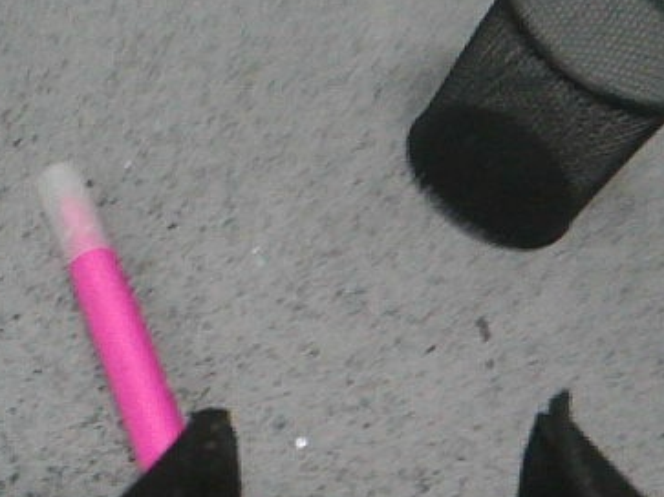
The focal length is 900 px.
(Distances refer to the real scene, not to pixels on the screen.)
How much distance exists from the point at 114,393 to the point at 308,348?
0.219 feet

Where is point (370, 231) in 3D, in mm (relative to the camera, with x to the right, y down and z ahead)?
(15, -7, 353)

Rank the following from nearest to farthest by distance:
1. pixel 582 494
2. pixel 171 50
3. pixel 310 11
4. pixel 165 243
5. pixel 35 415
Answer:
pixel 582 494 < pixel 35 415 < pixel 165 243 < pixel 171 50 < pixel 310 11

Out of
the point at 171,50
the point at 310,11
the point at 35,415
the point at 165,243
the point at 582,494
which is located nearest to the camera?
the point at 582,494

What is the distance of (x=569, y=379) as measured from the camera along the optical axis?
13.64 inches

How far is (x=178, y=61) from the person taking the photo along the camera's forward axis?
0.369m

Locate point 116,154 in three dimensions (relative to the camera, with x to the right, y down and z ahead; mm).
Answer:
(-78, -34, 332)

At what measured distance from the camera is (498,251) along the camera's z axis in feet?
1.219

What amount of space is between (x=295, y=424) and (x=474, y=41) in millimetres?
162

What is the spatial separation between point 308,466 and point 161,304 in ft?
0.237

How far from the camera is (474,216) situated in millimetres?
369

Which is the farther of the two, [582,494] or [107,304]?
[107,304]

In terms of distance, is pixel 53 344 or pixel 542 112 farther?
pixel 542 112

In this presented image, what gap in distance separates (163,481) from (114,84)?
11.01 inches

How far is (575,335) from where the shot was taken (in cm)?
36.1

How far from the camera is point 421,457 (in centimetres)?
30.6

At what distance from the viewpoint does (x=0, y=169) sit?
0.312m

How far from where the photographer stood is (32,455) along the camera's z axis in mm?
264

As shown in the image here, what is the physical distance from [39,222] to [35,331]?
0.133ft

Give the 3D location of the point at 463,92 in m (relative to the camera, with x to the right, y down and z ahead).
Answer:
(0.053, -0.062, 0.355)

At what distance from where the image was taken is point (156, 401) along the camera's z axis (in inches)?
10.68

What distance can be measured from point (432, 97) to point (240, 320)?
0.518ft

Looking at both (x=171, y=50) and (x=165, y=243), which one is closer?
(x=165, y=243)
